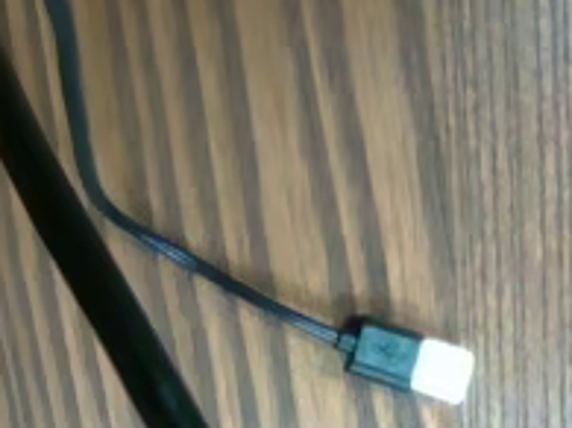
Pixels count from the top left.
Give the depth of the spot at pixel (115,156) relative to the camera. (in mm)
218 millimeters.
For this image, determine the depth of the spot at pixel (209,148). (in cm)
21.9 centimeters.
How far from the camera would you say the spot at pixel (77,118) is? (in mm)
215 millimeters.
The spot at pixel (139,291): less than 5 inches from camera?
Nope.
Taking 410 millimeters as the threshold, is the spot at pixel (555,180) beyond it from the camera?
Nope.
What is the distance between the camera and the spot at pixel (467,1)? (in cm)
21.8 centimeters.
